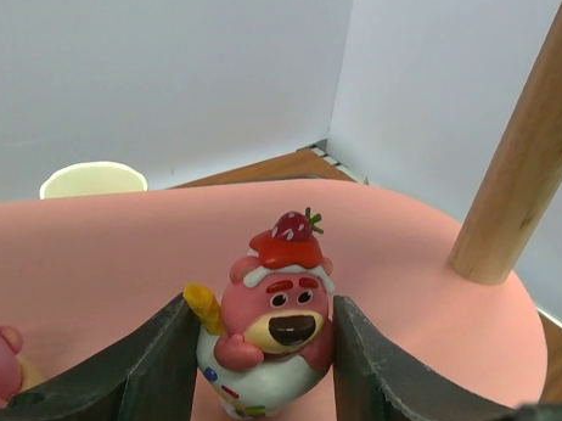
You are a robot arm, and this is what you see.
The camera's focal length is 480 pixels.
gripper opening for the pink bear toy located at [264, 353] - 36 millimeters.
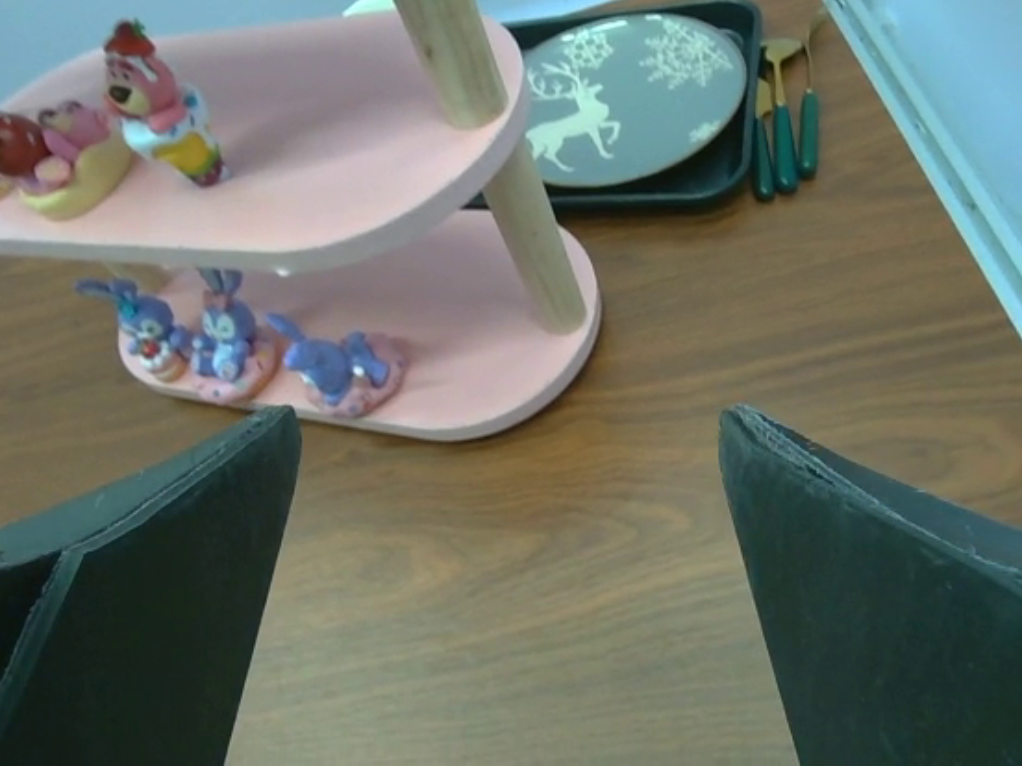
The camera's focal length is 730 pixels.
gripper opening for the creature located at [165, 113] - 38 millimeters.
